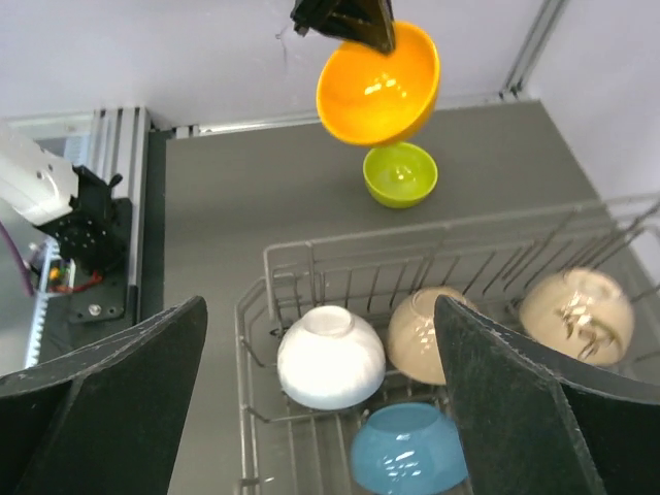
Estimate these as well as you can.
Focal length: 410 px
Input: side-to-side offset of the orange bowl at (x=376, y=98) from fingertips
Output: Right by 5.0 centimeters
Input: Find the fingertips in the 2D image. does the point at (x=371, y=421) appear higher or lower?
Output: Lower
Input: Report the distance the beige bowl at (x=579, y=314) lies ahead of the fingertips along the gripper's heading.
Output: 14.2 centimeters
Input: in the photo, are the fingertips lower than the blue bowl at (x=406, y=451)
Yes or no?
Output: No
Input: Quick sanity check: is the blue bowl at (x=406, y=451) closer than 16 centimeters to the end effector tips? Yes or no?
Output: No
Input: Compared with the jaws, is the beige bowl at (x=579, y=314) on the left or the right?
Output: Right
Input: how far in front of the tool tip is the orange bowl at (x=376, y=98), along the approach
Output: 28.3 centimeters
